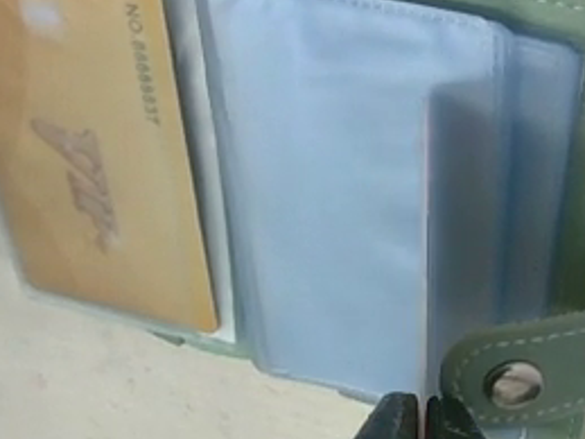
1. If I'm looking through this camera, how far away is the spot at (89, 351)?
26.8cm.
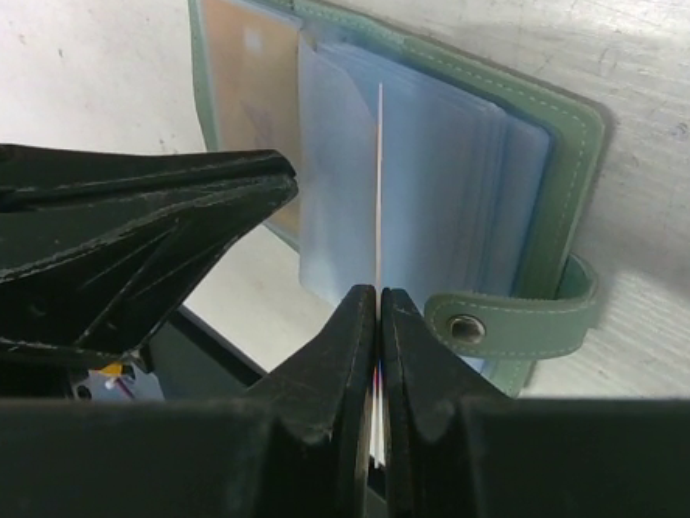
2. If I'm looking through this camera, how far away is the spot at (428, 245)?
17.2cm.
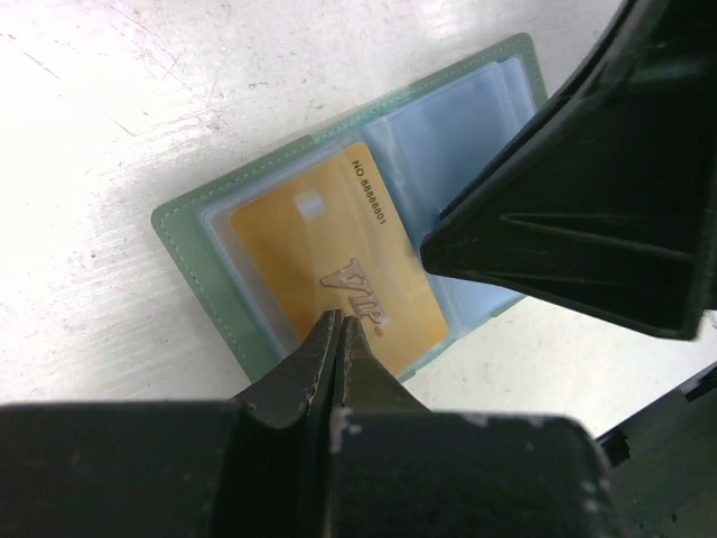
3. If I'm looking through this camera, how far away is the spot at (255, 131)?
14.6cm.
